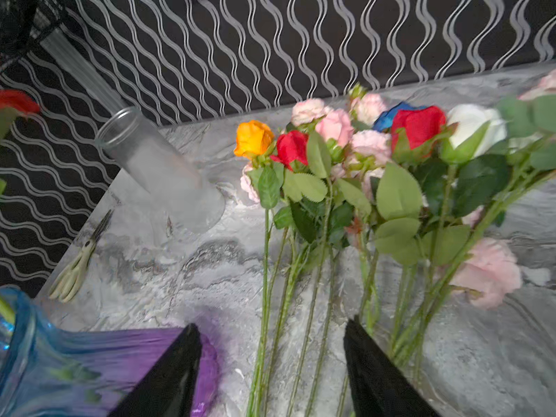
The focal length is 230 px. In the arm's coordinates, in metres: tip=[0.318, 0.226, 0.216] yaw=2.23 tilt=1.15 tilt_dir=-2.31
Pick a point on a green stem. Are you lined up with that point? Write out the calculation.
Green stem: pixel (324, 238)
Going straight down, the gripper lands at: (340, 369)
Offset right in the picture ≈ 0.010 m (as if seen from straight overhead; perspective puts the point's pixel left of the landing spot)
Offset up in the picture ≈ 0.121 m
Picture right, in the arm's axes = (cos(yaw), sin(yaw)) = (cos(2.23), sin(2.23)) = (-0.612, 0.790)
Picture up, in the arm's axes = (-sin(yaw), cos(yaw)) = (-0.790, -0.612)
Move = offset right × picture right + offset up × picture up = 0.010 × (-0.612, 0.790) + 0.121 × (-0.790, -0.612) = (-0.102, -0.066) m
Goal = tip + move = (0.318, 0.226) + (-0.102, -0.066) = (0.216, 0.160) m
Length of the move = √((-0.102)² + (-0.066)²) = 0.121 m
Lined up (within 0.02 m)? 0.121 ≥ 0.02, so no
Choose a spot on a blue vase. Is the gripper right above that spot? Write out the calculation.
Blue vase: pixel (25, 369)
Going straight down, the gripper lands at: (340, 369)
Offset right in the picture ≈ -0.156 m
Offset up in the picture ≈ -0.006 m
Picture right, in the arm's axes = (cos(yaw), sin(yaw)) = (cos(2.23), sin(2.23)) = (-0.612, 0.790)
Picture up, in the arm's axes = (-sin(yaw), cos(yaw)) = (-0.790, -0.612)
Move = offset right × picture right + offset up × picture up = -0.156 × (-0.612, 0.790) + (-0.006) × (-0.790, -0.612) = (0.100, -0.120) m
Goal = tip + move = (0.318, 0.226) + (0.100, -0.120) = (0.418, 0.106) m
Length of the move = √(0.100² + (-0.120)²) = 0.156 m
Lined up (within 0.02 m)? 0.156 ≥ 0.02, so no
